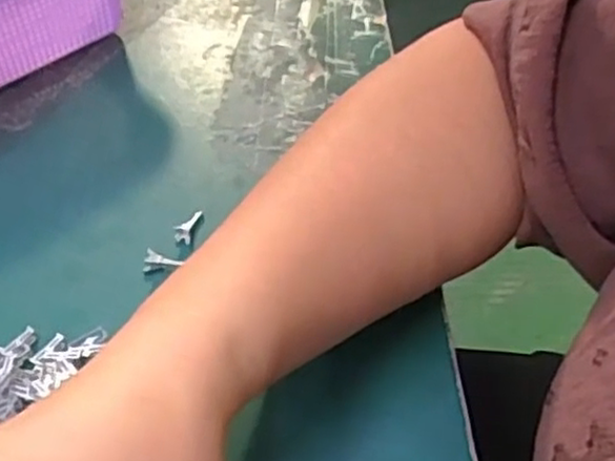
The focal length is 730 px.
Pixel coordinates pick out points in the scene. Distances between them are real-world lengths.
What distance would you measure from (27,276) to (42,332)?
38mm

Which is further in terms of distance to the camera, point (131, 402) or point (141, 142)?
point (141, 142)

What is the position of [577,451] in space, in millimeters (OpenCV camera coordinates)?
(84, 70, 239)

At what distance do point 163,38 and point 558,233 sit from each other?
285mm

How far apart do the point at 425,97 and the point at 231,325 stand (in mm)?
129

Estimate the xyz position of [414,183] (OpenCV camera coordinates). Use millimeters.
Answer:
(38, -17, 268)

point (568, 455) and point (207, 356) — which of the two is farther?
point (568, 455)

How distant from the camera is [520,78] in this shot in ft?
0.886

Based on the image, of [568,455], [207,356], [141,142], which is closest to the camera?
[207,356]

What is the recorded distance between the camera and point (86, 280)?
0.334 metres

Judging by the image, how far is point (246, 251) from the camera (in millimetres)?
238

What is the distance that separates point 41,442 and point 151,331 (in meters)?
0.048

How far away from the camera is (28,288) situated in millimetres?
333

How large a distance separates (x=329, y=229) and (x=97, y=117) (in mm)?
217

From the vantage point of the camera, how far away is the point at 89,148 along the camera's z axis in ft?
1.298

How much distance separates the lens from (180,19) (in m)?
0.474

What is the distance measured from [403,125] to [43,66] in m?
0.260

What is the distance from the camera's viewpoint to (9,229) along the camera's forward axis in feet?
1.184

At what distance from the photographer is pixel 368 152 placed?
272 millimetres

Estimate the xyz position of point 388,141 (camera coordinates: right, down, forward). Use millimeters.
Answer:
(30, -34, 277)

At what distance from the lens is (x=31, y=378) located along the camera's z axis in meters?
0.286

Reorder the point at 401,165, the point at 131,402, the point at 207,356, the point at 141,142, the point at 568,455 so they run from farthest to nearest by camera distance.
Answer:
the point at 141,142
the point at 401,165
the point at 568,455
the point at 207,356
the point at 131,402
